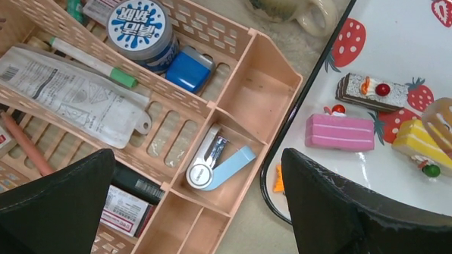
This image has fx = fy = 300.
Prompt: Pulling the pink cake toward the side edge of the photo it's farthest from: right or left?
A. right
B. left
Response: B

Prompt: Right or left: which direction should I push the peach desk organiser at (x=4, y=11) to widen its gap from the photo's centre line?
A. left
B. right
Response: A

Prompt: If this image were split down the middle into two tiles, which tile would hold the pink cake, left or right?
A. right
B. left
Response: A

